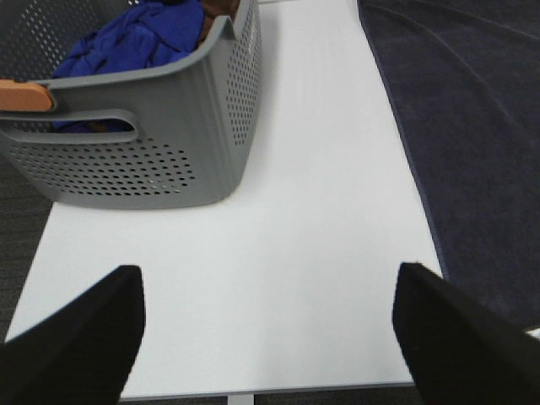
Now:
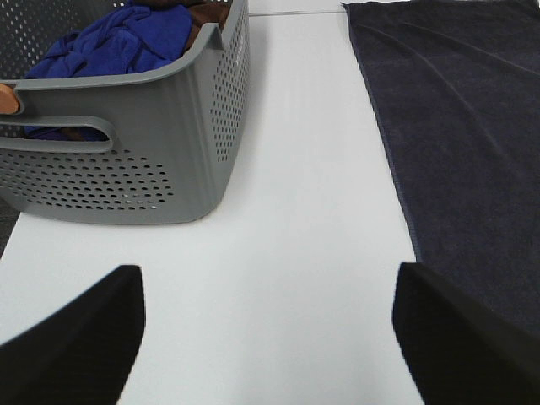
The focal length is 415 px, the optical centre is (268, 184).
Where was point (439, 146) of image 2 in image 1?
[450, 119]
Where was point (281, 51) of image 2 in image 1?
[292, 36]
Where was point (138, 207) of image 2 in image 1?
[163, 192]
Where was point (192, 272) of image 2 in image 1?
[217, 250]
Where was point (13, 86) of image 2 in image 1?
[46, 85]
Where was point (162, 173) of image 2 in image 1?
[184, 158]
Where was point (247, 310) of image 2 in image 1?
[270, 282]
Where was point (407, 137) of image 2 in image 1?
[419, 112]
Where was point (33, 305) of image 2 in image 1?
[74, 285]
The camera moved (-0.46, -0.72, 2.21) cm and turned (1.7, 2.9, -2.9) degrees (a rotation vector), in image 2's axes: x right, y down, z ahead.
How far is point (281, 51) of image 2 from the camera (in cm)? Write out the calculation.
Same point in image 1: (292, 36)
Lens distortion: small
With the camera's turn undone = (292, 36) rotated by (-1.7, -2.9, 2.9) degrees = (278, 51)
Disparity in x = 278 - 281 = -3 px, too small to triangulate
Depth by eye ≈ 62.4 cm
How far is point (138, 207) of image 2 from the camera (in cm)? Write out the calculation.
Same point in image 1: (163, 192)
Lens distortion: small
With the camera's turn undone = (163, 192) rotated by (-1.7, -2.9, 2.9) degrees = (140, 199)
Disparity in y = 199 - 207 = -8 px, too small to triangulate
Depth by eye ≈ 41.1 cm
